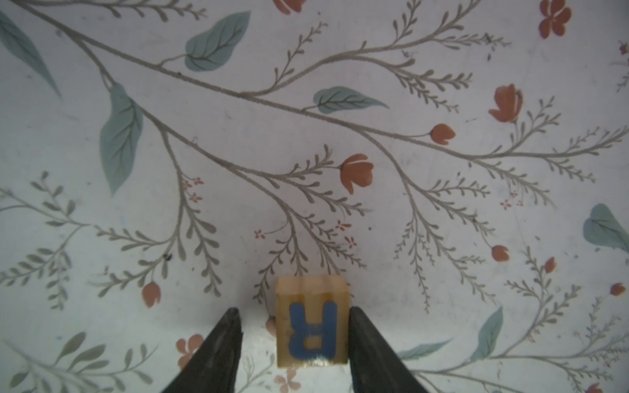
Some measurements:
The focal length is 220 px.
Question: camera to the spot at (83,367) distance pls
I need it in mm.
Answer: Approx. 97 mm

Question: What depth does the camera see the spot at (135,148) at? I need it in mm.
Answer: Approx. 90 mm

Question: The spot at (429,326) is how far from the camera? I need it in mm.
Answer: Approx. 107 mm

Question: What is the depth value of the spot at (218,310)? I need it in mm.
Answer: Approx. 99 mm

